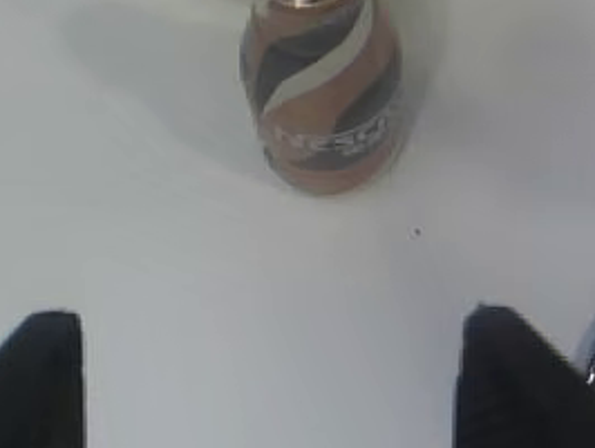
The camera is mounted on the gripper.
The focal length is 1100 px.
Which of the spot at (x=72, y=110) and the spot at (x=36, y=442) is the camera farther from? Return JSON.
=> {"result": "spot at (x=72, y=110)"}
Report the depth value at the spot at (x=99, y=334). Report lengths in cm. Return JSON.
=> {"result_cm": 43.1}
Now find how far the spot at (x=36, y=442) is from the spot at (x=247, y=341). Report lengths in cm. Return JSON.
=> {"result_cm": 32.8}
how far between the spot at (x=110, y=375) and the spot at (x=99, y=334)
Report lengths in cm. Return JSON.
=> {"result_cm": 1.6}
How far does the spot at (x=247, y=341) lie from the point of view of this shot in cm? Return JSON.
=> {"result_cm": 42.6}
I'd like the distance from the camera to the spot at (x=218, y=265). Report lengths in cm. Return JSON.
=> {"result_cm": 43.6}
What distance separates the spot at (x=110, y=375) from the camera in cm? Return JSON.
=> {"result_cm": 42.6}
